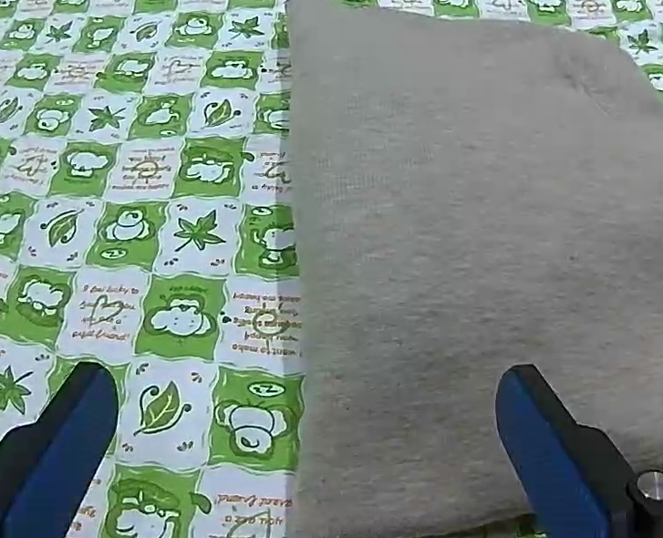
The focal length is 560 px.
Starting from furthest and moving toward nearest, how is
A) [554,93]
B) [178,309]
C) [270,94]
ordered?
[270,94]
[554,93]
[178,309]

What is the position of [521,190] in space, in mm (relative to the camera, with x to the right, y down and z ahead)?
(82, -33, 231)

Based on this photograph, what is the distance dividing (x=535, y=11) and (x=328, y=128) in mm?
272

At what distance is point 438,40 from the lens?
1.061 feet

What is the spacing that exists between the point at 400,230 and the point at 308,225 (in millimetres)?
39

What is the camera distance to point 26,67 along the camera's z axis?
374 millimetres

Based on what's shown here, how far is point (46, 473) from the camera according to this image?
0.269 ft

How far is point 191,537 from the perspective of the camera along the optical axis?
19.4 cm

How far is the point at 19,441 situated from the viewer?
0.09 metres

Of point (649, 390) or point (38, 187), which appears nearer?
point (649, 390)

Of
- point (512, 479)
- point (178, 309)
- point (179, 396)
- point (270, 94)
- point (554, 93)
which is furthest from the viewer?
point (270, 94)

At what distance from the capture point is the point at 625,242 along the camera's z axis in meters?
0.22

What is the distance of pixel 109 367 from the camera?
240mm

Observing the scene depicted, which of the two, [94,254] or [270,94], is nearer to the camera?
[94,254]

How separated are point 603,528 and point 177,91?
1.164 ft

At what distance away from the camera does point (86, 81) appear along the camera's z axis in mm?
362

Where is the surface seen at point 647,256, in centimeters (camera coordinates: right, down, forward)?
(13.6, -0.3, 21.5)

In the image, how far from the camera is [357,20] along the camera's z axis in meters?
0.33

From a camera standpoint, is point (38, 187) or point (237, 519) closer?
point (237, 519)

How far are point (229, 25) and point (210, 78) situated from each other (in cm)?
6.6

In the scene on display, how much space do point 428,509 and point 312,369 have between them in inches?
2.58

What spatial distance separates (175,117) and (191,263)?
11.9 centimetres

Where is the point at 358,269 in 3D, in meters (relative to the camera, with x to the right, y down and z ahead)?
(0.010, 0.000, 0.211)
